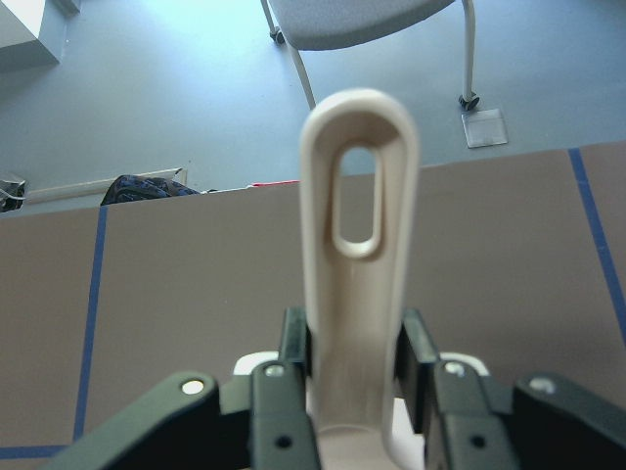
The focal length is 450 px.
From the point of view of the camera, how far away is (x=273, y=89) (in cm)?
146.3

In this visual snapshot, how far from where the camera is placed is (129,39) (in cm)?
166.7

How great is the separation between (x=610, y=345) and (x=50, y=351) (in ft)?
1.541

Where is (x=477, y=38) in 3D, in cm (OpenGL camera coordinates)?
(49.9, 60.6, -140.6)

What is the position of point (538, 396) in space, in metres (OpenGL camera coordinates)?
(0.048, -0.035, -0.098)

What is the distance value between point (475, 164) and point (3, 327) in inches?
18.33

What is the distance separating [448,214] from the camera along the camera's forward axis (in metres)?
0.395

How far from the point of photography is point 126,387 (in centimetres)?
38.8

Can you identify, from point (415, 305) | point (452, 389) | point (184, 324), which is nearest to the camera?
point (452, 389)

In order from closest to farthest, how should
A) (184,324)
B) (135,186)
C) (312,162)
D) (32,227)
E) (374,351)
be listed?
(312,162) → (374,351) → (184,324) → (32,227) → (135,186)

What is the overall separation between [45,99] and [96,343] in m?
1.561

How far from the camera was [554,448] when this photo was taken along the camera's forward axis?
9.7cm

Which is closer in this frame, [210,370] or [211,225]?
[210,370]

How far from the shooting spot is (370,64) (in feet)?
4.726

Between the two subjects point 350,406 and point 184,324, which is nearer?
point 350,406

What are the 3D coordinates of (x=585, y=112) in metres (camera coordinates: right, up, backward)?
(0.747, 0.338, -1.257)

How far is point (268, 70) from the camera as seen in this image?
4.903 ft

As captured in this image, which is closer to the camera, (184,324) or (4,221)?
(184,324)

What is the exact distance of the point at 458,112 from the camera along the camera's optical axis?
4.330 feet

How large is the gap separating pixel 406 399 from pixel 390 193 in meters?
0.060

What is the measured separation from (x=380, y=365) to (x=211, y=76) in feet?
5.057

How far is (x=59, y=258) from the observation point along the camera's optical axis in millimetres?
442

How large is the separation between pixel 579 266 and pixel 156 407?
14.28 inches
